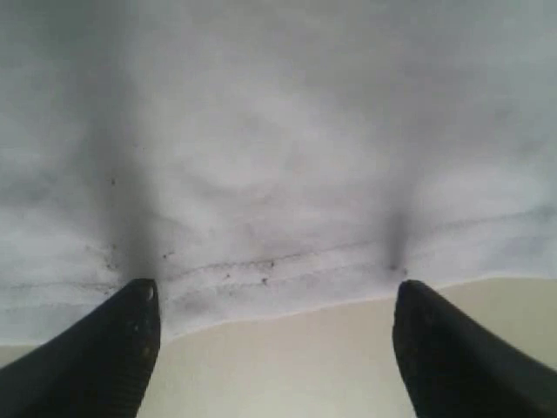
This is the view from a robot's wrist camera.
Prompt: From the camera's point of view, which is nearer: point [125, 164] or the pale wooden table located at [287, 367]?
Response: Closer: point [125, 164]

Prompt: I'd like the distance from the camera to the stitched hem located at [262, 279].
Response: Close to 0.140 m.

Prompt: Estimate depth: point [354, 40].
Response: I'd say 0.116 m.

Prompt: Answer this for the image: point [526, 325] closer to the camera than point [146, 117]?
Response: no

Prompt: Tell me if point [281, 69] is farther away than point [61, 398].
Response: yes

Prompt: what is distance of point [451, 203] to the camera
Response: About 0.133 m from the camera.

